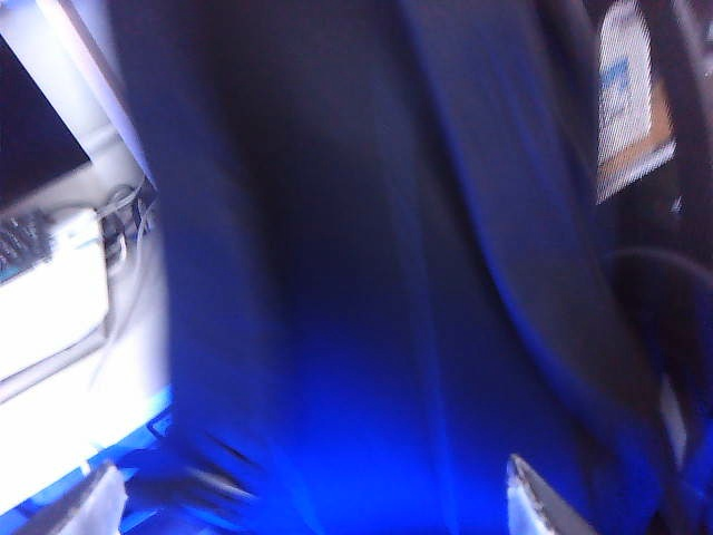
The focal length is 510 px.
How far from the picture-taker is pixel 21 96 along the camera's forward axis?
798 mm

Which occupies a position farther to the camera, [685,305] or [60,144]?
[60,144]

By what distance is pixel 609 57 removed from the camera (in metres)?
0.640

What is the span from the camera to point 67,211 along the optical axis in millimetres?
968

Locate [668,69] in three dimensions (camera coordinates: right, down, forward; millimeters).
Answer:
(256, -164, 425)

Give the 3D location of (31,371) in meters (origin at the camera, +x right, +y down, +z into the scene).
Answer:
(-0.414, 0.132, 0.635)

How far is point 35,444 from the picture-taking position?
1.861 feet

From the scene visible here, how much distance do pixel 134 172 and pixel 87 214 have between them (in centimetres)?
14.1

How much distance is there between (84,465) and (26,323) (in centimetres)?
24.7

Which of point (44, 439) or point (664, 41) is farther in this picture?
point (44, 439)

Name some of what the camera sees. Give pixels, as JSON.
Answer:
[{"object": "backpack", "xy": [368, 256]}]

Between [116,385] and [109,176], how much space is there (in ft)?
1.826

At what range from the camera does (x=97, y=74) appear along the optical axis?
486 millimetres

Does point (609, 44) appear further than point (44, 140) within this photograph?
No

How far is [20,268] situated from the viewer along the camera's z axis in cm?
82.2

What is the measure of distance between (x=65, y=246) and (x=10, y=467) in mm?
405

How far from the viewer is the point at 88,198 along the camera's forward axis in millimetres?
1008

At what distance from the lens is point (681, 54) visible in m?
0.414
